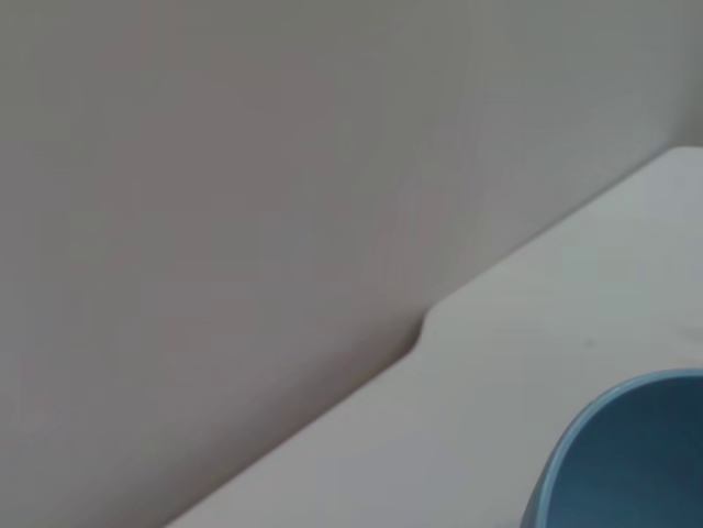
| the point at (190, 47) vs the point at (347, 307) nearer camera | The point at (190, 47) |
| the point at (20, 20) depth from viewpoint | 0.23 metres |
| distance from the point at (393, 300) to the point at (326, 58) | 0.17 metres |
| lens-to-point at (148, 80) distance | 0.27 metres |
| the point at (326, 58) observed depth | 0.33 metres |
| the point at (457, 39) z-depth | 0.39 metres |
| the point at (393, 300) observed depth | 0.44 metres |
